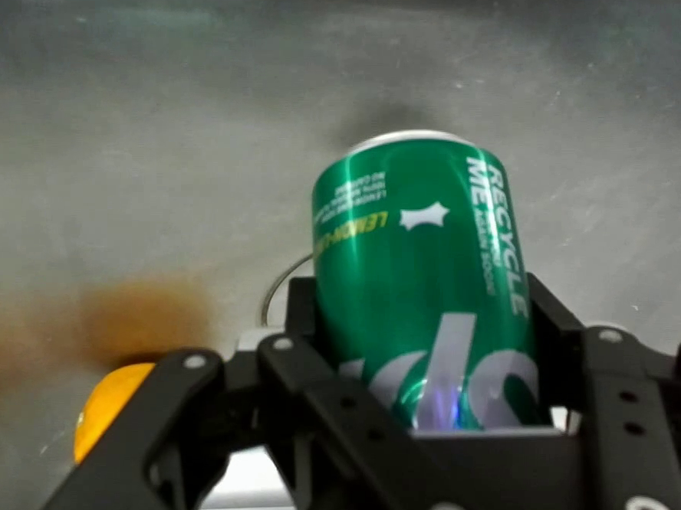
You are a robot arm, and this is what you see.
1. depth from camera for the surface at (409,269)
13.3 cm
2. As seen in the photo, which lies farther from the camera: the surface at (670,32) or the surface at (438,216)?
the surface at (670,32)
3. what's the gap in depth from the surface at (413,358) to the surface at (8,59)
2.5 cm
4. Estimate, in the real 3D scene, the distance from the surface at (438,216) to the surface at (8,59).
12.6 cm
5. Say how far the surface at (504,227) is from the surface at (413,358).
4.4 cm
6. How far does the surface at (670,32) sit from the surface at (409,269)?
11.2 cm
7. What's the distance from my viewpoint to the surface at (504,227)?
14.5 cm
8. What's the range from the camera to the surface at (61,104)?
16.4 cm
